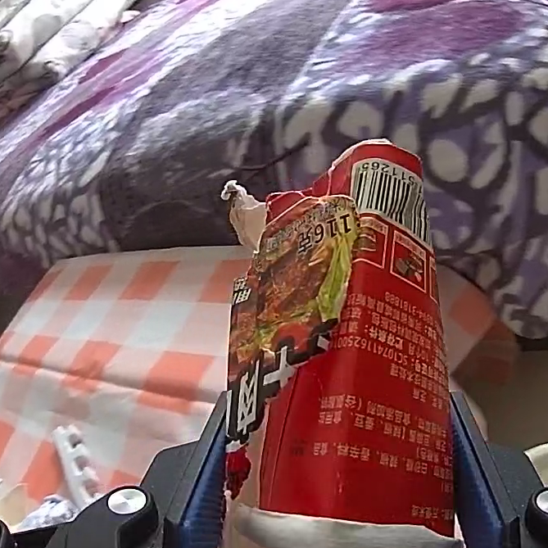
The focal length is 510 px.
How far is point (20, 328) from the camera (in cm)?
52.5
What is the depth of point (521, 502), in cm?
7.8
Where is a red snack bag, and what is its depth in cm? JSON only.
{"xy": [337, 414], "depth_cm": 8.8}
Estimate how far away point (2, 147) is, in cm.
105.8
